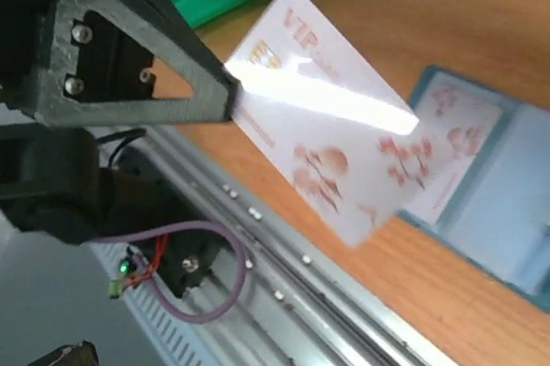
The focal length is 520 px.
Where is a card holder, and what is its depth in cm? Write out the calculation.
Position in the image: (529, 207)
Edges: (474, 264), (540, 109)
Apparent size = sqrt((540 - 474)^2 + (264 - 109)^2) = 168 px
Physical size ≈ 9.8 cm
Distance from the camera = focal length * physical size / apparent size = 520 * 9.8 / 168 = 30.3 cm
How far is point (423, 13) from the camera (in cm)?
38.6
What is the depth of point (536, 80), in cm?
32.2
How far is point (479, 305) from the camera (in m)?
0.31
